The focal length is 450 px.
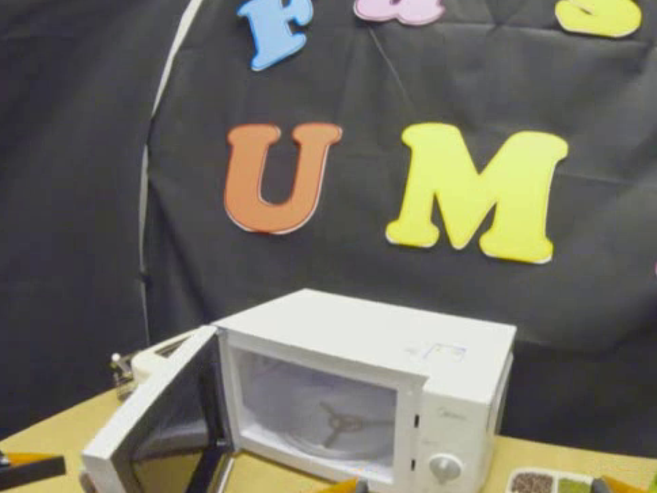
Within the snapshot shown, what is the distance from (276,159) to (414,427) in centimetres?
82.3

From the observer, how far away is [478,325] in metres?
0.679

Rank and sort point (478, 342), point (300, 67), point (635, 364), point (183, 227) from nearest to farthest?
point (478, 342) → point (635, 364) → point (300, 67) → point (183, 227)

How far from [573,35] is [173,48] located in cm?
118.9

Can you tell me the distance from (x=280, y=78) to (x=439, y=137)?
48.6 centimetres

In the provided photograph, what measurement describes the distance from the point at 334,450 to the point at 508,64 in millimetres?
930

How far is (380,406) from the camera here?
63.9cm

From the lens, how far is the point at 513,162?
83.4 centimetres

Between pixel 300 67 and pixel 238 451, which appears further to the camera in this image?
pixel 300 67

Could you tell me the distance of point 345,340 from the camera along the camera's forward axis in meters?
0.605

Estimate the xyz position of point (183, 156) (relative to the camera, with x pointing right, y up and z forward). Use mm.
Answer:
(-448, 310, 1237)

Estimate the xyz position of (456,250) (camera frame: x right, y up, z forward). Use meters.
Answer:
(0.267, -0.008, 0.891)

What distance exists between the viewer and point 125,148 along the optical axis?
1.209m

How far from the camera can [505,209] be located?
84.2cm

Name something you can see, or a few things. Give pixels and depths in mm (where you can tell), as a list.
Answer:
- white microwave (464, 390): 435 mm
- door (159, 458)

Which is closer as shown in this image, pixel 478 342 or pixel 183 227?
pixel 478 342

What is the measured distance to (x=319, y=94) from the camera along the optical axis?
3.403 feet

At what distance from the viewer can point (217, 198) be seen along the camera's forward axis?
1187mm
